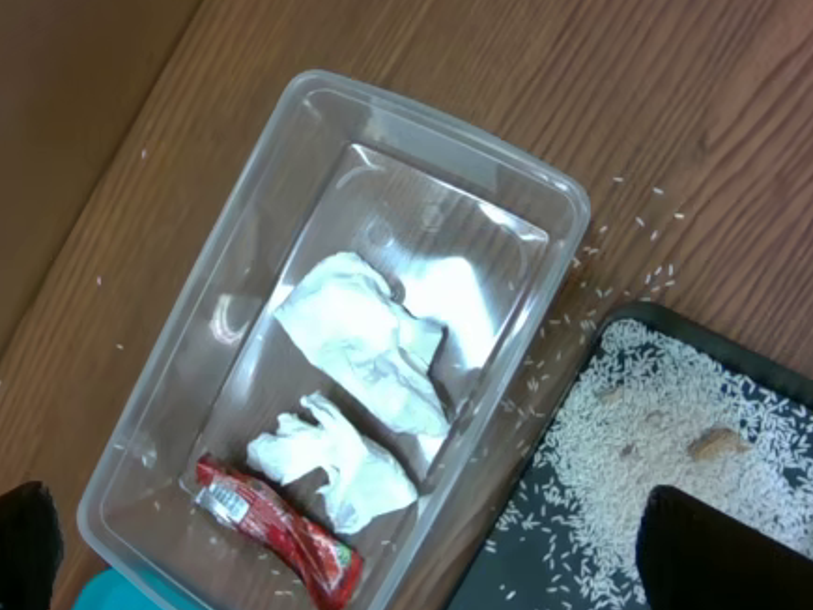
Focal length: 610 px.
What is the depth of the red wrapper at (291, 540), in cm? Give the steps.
Real span ≈ 13.7 cm
Edge pixels: (201, 461), (352, 594)
Span in the image = √((352 - 201)² + (594 - 461)²) = 201 px
Depth = focal length · real span / span in the image = 610 · 13.7 / 201 = 41.6 cm
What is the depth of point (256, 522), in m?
0.423
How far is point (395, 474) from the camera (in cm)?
39.3
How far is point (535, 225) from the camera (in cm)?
40.2
